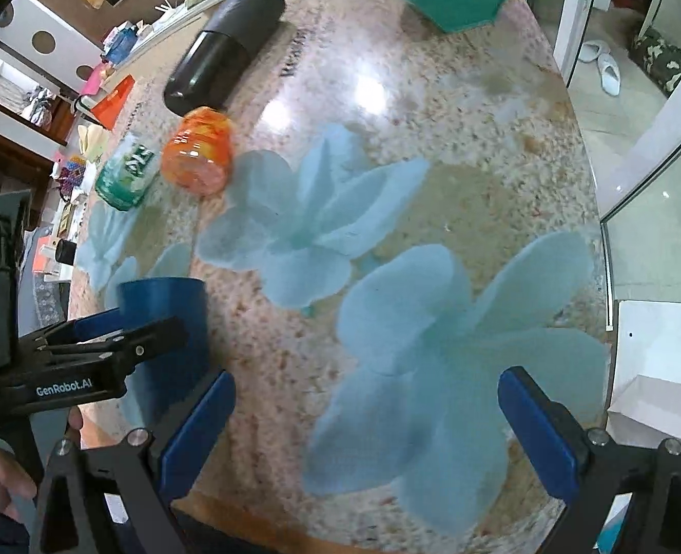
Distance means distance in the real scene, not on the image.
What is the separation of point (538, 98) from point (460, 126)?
7.6 cm

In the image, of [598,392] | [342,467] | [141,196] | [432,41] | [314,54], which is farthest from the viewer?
[141,196]

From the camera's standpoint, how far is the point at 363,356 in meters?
0.199

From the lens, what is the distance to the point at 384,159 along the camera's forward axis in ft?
0.717

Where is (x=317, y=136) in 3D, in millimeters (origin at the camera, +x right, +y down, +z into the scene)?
(-21, -116, 243)

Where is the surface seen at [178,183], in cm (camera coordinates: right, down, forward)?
(-14.6, -8.2, 24.7)

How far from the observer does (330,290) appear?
21.5 centimetres

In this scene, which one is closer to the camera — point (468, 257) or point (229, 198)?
point (468, 257)

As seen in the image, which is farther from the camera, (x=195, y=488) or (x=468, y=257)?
(x=195, y=488)

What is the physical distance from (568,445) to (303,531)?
0.738 ft

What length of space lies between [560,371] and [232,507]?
28.2 centimetres

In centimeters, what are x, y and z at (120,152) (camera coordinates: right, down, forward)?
(-24.2, -13.2, 26.0)

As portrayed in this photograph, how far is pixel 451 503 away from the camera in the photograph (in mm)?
160

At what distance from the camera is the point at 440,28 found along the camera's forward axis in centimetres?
21.9

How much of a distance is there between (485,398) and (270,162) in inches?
9.59

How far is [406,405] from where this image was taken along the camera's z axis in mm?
184

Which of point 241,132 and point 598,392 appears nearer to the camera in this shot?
point 598,392

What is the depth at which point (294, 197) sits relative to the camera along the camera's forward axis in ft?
0.782

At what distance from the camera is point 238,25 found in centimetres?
24.2

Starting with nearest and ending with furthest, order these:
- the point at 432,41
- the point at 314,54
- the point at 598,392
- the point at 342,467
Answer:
the point at 598,392 < the point at 342,467 < the point at 432,41 < the point at 314,54

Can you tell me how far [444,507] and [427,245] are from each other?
17.9cm

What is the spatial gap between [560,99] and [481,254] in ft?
0.508

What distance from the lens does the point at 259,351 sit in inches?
8.90
